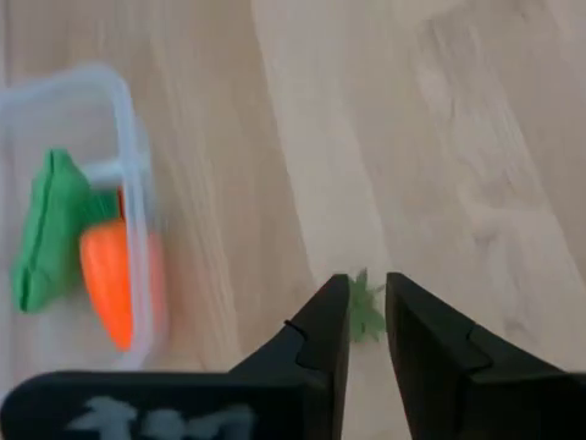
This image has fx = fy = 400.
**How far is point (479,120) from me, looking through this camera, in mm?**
234mm

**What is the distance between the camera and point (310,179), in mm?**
247mm

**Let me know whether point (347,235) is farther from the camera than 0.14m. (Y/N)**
Y

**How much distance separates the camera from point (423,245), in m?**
0.223m

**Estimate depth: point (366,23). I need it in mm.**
267mm

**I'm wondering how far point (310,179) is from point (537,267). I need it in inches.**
5.5in

